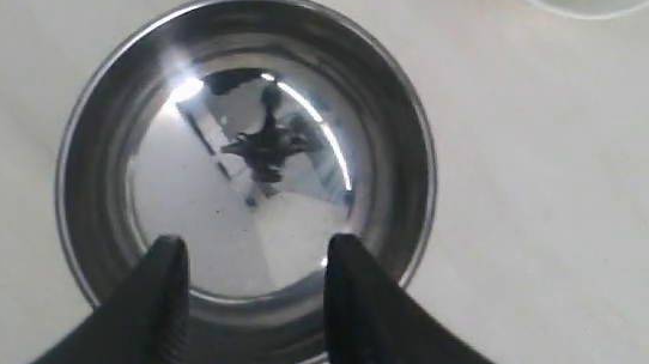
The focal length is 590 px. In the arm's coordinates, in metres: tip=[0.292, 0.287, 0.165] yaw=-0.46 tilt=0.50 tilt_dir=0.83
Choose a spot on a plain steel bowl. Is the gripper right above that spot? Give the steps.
Plain steel bowl: pixel (213, 161)
Where the gripper would land: (206, 228)
Error right in the picture ≈ 0.002 m
Error up in the picture ≈ 0.031 m
Picture right, in the arm's axes = (cos(yaw), sin(yaw)) = (cos(-0.46), sin(-0.46)) = (0.896, -0.444)
Picture up, in the arm's axes = (-sin(yaw), cos(yaw)) = (0.444, 0.896)
Move = error right · picture right + error up · picture up = 0.002 · (0.896, -0.444) + 0.031 · (0.444, 0.896) = (0.016, 0.027) m
Target = tip + move = (0.292, 0.287) + (0.016, 0.027) = (0.308, 0.314) m
Distance to move = √(0.016² + 0.027²) = 0.031 m
Lined up (within 0.02 m)? 0.031 ≥ 0.02, so no
